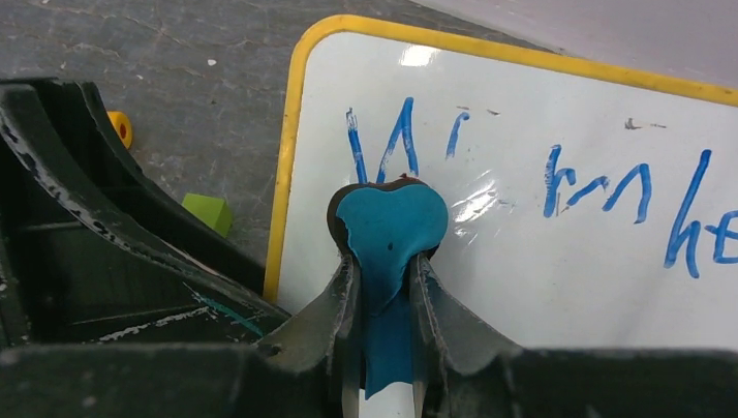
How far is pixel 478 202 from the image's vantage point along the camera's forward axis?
168 millimetres

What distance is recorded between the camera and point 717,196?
0.165m

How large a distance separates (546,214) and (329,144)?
0.087m

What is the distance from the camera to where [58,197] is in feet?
0.415

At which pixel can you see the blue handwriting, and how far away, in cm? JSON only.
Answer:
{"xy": [680, 230], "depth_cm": 16.7}

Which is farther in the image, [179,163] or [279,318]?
[179,163]

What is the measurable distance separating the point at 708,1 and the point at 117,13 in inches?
19.20

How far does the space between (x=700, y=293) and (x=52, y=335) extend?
231mm

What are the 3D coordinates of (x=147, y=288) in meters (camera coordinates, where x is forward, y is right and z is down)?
(0.149, -0.072, 0.026)

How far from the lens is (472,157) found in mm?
167

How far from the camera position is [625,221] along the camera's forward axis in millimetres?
166

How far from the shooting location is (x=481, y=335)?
82 millimetres

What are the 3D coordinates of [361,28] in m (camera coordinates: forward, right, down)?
(0.164, -0.003, -0.066)

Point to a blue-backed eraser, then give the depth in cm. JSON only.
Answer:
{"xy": [389, 225], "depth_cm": 13.7}

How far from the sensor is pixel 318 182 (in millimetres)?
175

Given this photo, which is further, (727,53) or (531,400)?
(727,53)

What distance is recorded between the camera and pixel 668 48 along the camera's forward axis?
385 millimetres

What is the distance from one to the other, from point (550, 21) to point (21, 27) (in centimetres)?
45.2

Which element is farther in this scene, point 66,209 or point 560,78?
point 560,78
